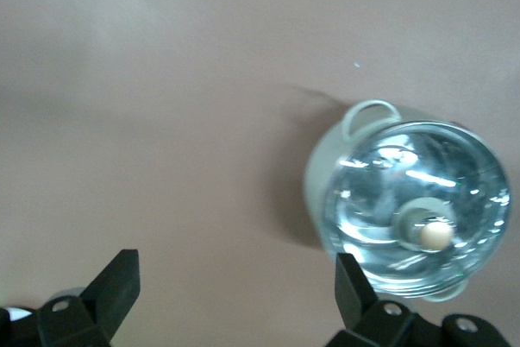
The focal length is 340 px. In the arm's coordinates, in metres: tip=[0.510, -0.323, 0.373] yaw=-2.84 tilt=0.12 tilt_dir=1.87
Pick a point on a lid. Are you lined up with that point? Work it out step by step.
Lid: pixel (400, 230)
Going straight down, the gripper lands at: (252, 134)
Gap right in the picture ≈ 0.173 m
Gap up in the picture ≈ -0.088 m
Picture right, in the arm's axes = (cos(yaw), sin(yaw)) = (cos(-2.84), sin(-2.84)) = (-0.955, -0.297)
Picture up, in the arm's axes = (-sin(yaw), cos(yaw)) = (0.297, -0.955)
Move = gap right × picture right + gap up × picture up = 0.173 × (-0.955, -0.297) + (-0.088) × (0.297, -0.955) = (-0.191, 0.033) m
Target = tip + move = (0.510, -0.323) + (-0.191, 0.033) = (0.319, -0.290) m
Distance to move = √((-0.191)² + 0.033²) = 0.194 m
Lined up (within 0.02 m)? 0.194 ≥ 0.02, so no
